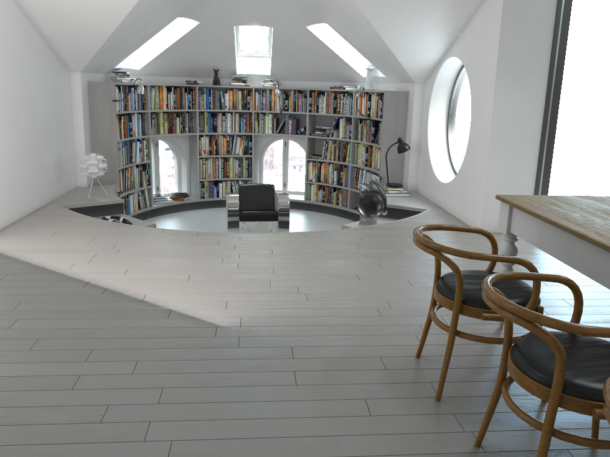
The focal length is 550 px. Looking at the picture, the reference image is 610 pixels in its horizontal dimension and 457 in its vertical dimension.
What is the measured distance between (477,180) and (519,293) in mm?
3287

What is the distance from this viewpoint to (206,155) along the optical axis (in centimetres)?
920

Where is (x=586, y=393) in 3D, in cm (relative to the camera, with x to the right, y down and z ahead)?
(87, 51, 173)

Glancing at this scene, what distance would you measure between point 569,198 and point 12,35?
5122 millimetres

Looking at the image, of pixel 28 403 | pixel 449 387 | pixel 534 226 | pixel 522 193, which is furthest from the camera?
pixel 522 193

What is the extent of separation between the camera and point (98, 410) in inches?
93.8

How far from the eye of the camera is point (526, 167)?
17.7 ft

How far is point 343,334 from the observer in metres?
3.16

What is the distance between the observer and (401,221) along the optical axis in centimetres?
589

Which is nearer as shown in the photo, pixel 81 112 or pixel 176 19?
pixel 81 112

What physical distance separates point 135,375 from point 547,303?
266 cm

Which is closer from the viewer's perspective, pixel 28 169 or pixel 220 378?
pixel 220 378

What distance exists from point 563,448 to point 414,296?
163 centimetres

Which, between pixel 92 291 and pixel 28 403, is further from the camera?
pixel 92 291

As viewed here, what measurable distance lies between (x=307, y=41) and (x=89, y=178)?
371 centimetres

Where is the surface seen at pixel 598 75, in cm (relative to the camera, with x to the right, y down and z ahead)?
(1000, -522, 1858)

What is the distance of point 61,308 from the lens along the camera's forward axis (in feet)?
11.2

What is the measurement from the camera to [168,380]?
8.65ft

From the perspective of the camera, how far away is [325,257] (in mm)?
4572

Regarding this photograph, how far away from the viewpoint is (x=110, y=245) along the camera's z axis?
4.73 metres

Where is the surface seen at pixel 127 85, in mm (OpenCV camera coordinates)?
(-2647, -2140, 8196)

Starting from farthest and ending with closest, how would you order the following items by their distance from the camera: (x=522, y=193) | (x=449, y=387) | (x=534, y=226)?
(x=522, y=193), (x=534, y=226), (x=449, y=387)

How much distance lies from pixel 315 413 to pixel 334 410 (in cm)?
9
